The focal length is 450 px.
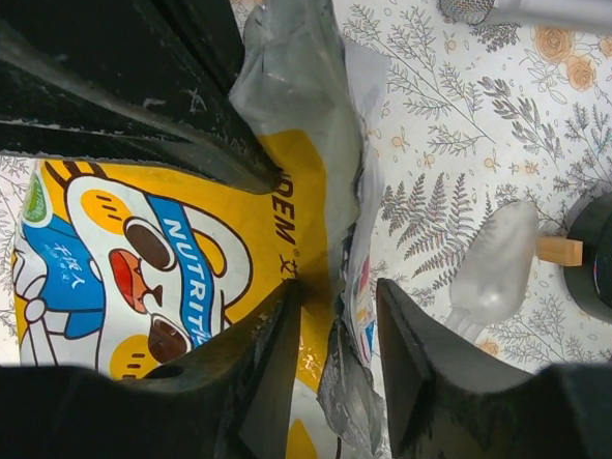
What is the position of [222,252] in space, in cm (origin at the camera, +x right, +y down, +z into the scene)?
(-2.9, 0.8, 16.0)

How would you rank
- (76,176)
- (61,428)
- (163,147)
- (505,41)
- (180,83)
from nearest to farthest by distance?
1. (61,428)
2. (180,83)
3. (163,147)
4. (76,176)
5. (505,41)

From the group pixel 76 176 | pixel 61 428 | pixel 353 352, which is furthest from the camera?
pixel 76 176

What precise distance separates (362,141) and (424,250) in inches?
11.87

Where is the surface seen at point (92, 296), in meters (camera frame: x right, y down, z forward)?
(-0.099, 0.031, 0.215)

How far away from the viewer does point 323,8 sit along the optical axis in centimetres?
8.9

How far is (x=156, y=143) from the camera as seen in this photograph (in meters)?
0.108

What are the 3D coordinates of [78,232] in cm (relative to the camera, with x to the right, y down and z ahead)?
(-9.5, 0.1, 19.6)

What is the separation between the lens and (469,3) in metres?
0.342

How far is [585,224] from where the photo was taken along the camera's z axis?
0.372 meters

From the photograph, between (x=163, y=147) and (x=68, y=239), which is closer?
(x=163, y=147)

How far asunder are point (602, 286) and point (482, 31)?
0.254m

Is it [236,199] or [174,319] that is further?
[174,319]

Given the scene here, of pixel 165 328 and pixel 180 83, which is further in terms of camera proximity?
pixel 165 328

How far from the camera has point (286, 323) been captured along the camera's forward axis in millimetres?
112

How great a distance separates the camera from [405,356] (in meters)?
0.081

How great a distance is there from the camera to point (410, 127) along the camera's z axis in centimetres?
38.0

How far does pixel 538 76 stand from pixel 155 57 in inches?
16.17

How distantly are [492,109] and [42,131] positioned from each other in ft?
1.222

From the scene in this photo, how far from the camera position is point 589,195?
40.5 cm

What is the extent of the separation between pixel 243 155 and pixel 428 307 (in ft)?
1.073

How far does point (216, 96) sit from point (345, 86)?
0.029m

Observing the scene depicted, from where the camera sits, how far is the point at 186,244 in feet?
0.550
